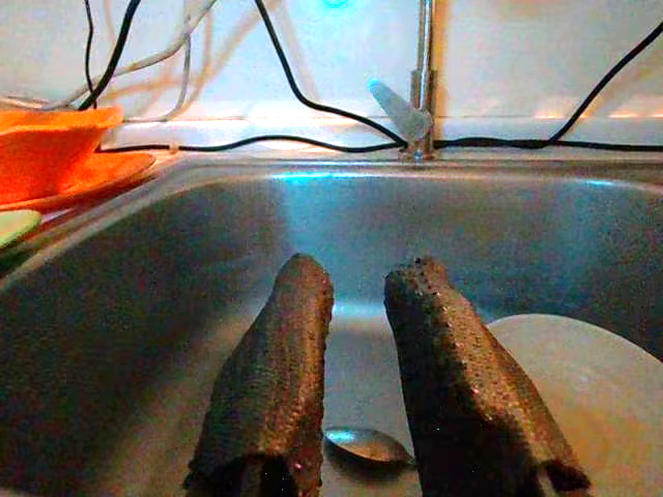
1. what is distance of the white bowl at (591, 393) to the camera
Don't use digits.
Thirty-two centimetres.
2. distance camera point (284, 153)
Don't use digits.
Fifty centimetres.
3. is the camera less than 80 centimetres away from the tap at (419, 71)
Yes.
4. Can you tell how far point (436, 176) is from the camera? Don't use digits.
Forty-two centimetres.
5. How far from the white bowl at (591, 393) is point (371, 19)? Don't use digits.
Forty-two centimetres.
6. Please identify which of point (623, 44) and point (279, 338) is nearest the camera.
Point (279, 338).
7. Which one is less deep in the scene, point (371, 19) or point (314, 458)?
Point (314, 458).
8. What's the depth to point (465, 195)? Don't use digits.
Forty-one centimetres.
